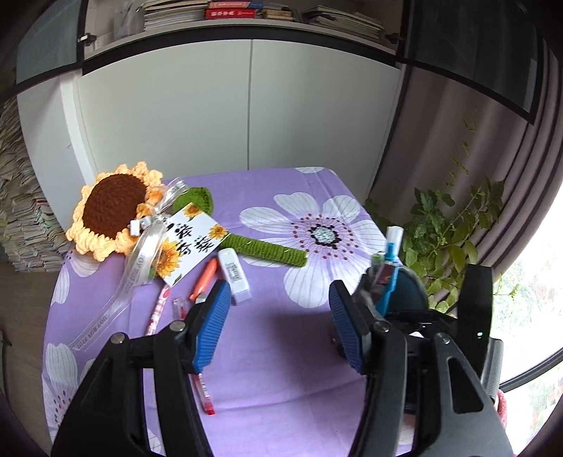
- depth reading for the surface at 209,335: 8.0 centimeters
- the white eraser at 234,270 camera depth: 25.5 centimeters
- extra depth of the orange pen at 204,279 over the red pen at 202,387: 8.5 centimeters
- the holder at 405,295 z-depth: 17.0 centimeters
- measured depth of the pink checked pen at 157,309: 21.2 centimeters
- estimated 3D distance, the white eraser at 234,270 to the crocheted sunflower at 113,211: 20.6 centimeters
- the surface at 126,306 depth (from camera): 21.2 centimeters
